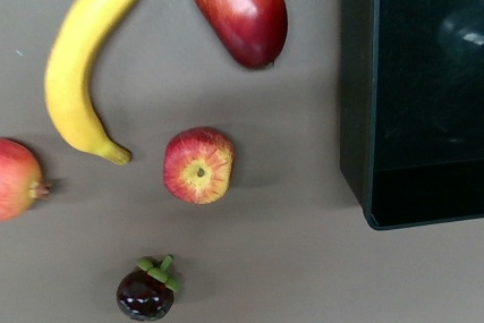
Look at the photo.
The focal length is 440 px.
Determine whether the apple seen at (198, 155) is narrower than 90 mm.
a: No
b: Yes
b
distance camera the apple seen at (198, 155)
a: 389 mm
b: 231 mm
c: 656 mm
a
